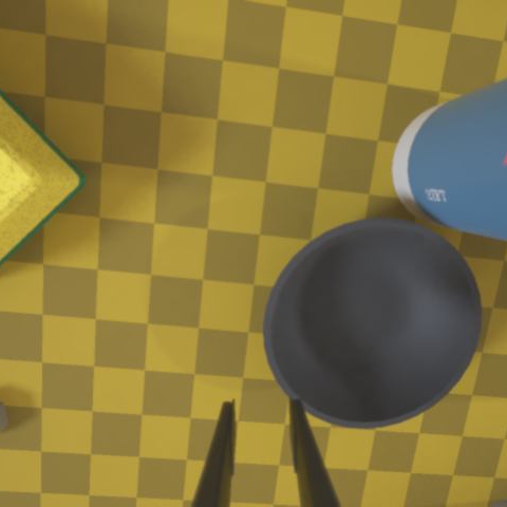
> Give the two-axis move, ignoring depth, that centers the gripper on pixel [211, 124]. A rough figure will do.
1 inch left / 3 inches up
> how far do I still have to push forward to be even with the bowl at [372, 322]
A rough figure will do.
~3 inches
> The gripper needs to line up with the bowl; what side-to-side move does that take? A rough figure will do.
2 inches right
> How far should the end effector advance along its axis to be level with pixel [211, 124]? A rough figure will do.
~3 inches
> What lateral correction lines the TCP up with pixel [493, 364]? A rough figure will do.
5 inches right
